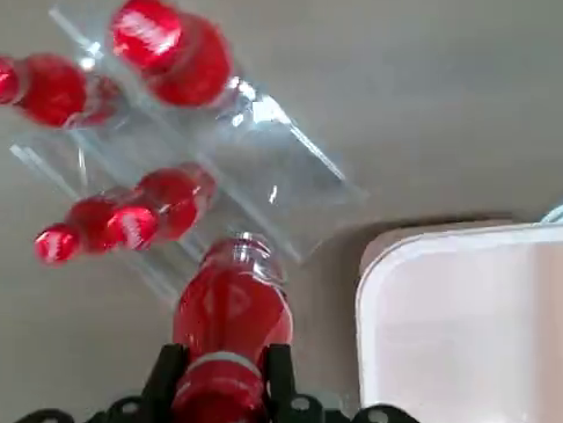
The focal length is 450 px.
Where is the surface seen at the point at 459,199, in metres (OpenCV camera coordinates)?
(0.198, -0.013, 0.515)

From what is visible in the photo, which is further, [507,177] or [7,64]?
[507,177]

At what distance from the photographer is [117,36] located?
0.566 feet

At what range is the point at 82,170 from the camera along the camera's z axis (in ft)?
1.664

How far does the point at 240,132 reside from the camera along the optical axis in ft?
1.643

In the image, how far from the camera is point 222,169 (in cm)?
50.9

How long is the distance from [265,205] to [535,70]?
32.2 centimetres

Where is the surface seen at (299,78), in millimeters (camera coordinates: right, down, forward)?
(19, -145, 489)

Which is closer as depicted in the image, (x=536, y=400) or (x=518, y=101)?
(x=518, y=101)

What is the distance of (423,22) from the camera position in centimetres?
47.7

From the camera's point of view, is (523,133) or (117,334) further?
(117,334)

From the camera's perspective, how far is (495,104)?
0.494 meters

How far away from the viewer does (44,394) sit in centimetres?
56.1

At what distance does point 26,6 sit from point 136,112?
0.546ft

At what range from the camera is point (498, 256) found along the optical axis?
0.524 m

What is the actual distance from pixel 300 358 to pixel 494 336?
22.9cm

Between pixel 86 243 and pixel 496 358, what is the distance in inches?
18.92

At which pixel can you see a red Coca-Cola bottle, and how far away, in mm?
(228, 320), 159 mm
